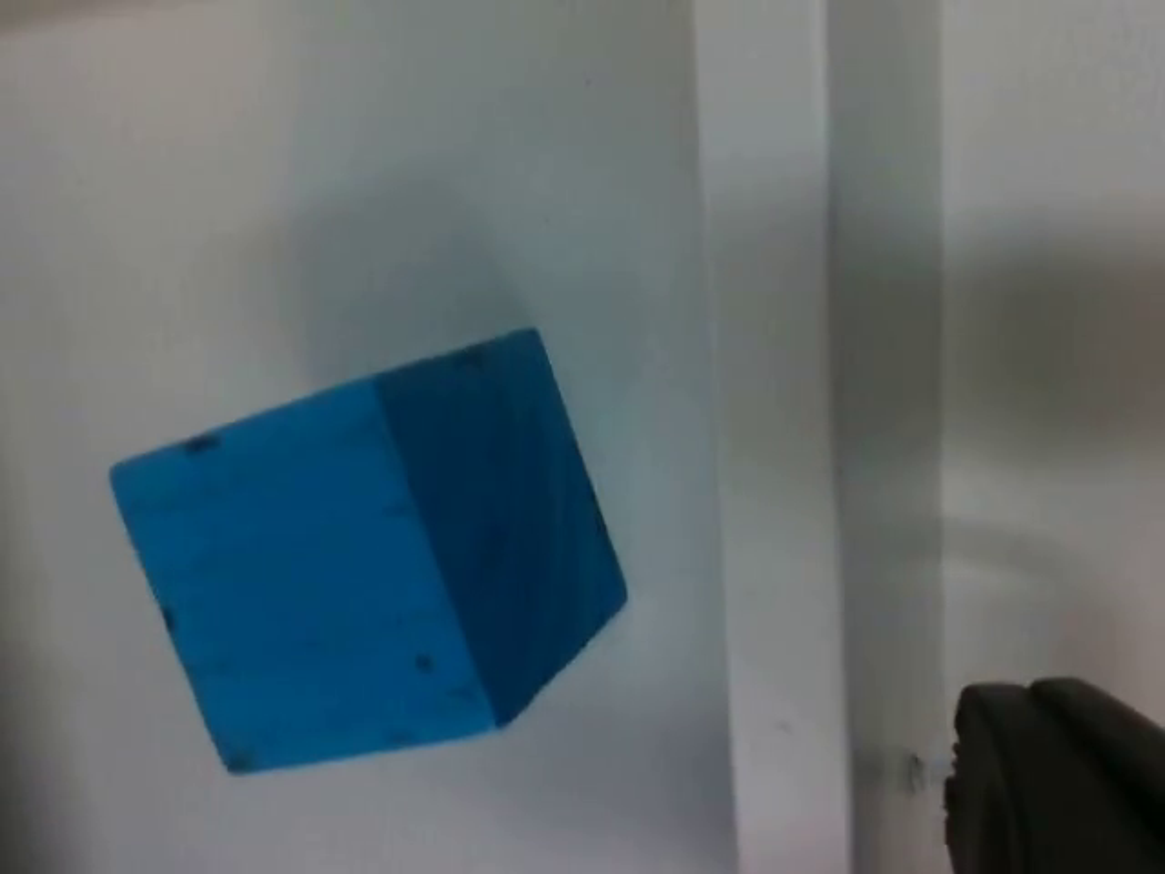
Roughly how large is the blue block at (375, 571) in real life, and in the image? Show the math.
Actual size ~ 7.1 cm
Edges: (173, 641), (594, 496)
Size in pixels = sqrt((594 - 173)**2 + (641 - 496)**2) = 445 px
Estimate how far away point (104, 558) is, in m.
0.236
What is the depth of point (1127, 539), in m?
0.159
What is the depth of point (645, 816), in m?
0.212
